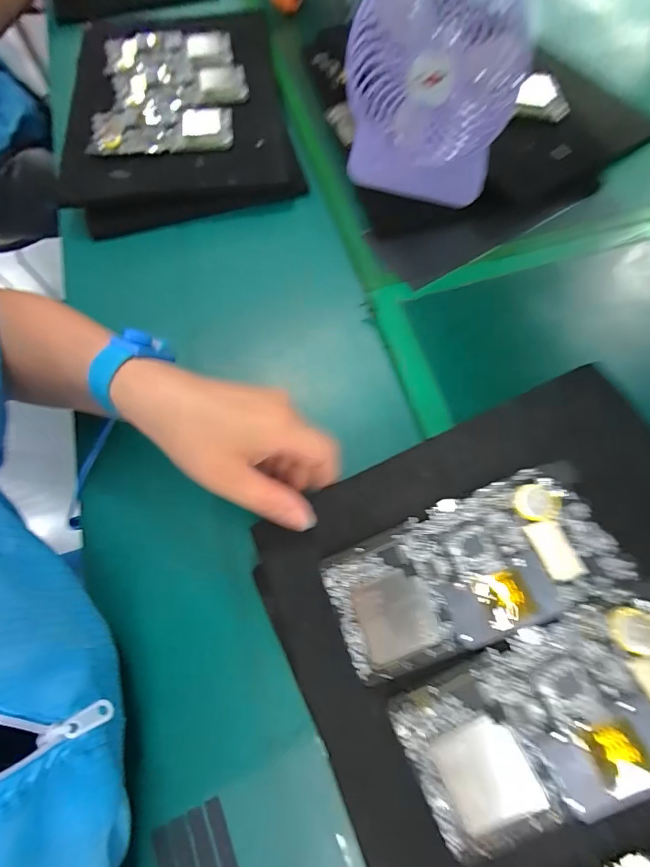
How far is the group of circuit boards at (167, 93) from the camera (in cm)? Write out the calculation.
Edges: (87, 152), (228, 34)
Physical size ≈ 21.4 cm
Apparent size = √((228 - 87)² + (152 - 34)²) = 184 px
Focal length ≈ 400 px
Depth = focal length × physical size / apparent size = 400 × 21.4 / 184 = 46.5 cm
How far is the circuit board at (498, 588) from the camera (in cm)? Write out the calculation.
Edges: (342, 636), (613, 536)
Physical size ≈ 16.4 cm
Apparent size = √((613 - 342)² + (636 - 536)²) = 289 px
Depth = focal length × physical size / apparent size = 400 × 16.4 / 289 = 22.7 cm
